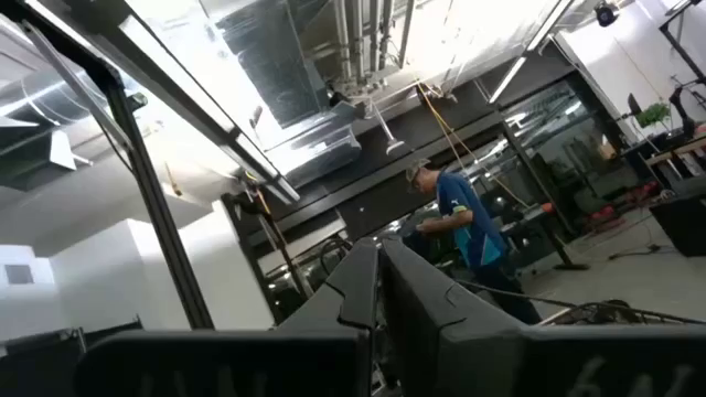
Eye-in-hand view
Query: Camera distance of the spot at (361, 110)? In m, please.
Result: Approx. 3.67 meters
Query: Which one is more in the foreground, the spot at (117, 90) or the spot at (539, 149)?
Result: The spot at (117, 90)
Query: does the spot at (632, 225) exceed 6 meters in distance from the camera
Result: No
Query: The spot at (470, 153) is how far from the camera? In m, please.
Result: Approx. 4.42 meters
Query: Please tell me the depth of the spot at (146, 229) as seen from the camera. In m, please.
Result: Approx. 2.90 meters
